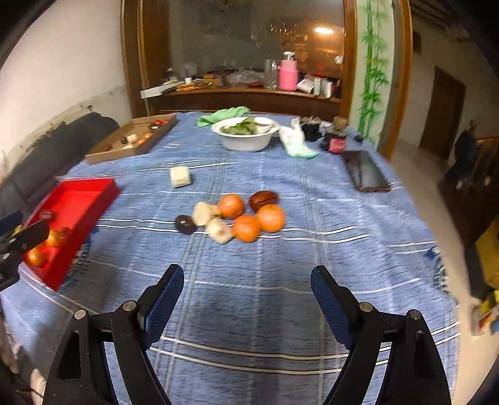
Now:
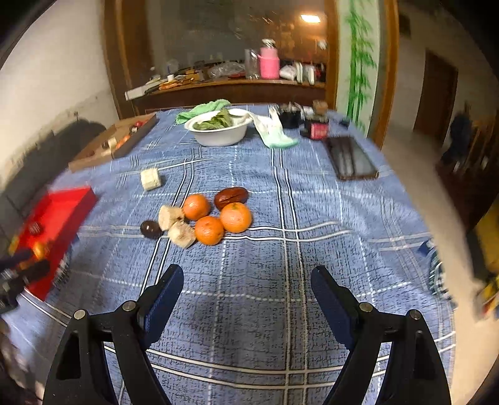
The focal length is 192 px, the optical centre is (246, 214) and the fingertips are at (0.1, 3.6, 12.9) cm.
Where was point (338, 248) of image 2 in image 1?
[360, 250]
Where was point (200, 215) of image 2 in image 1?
[236, 214]
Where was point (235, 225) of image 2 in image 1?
[272, 224]
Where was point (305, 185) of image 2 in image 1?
[329, 194]
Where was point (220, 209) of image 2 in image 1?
[256, 209]
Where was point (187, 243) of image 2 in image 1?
[226, 239]
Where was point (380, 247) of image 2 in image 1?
[395, 251]
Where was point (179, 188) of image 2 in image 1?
[209, 188]
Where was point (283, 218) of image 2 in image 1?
[311, 221]
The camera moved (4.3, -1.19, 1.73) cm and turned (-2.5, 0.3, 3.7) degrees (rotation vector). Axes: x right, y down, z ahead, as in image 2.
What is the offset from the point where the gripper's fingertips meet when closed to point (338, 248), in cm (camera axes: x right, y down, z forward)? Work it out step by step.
Match in image 1: (360, 250)
Lens distortion: too large to triangulate
Depth: about 19.4 cm
Right of the camera: about 10.3 cm
Down from the camera: about 3.8 cm
From the fingertips = (right, down, depth) - fingertips = (10.3, 3.8, 19.4) - (0.1, 3.6, 12.9) = (10.2, 0.2, 6.5) cm
Between the fingers? no
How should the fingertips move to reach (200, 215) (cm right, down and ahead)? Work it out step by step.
Match in image 1: (236, 214)
Lens distortion: small
Without the rotation = (236, 214) rotated by (2.5, -0.3, -3.7) degrees = (235, 206)
Disparity in x = 235 - 200 = 35 px
Pixels from centre = 235 - 246 = -11 px
Depth = (focal length * move right - pixels from centre * move ahead) / disparity = (192 * 4.3 - (-11) * 1.73) / 35 = (825.6 - (-19.03)) / 35 = 844.63 / 35 = 24.1 cm
Right of the camera: about -6.0 cm
Down from the camera: about 0.1 cm
From the fingertips = (right, down, depth) - fingertips = (-6.0, 0.1, 24.1) - (0.1, 3.6, 12.9) = (-6.1, -3.5, 11.2) cm
Between the fingers? no
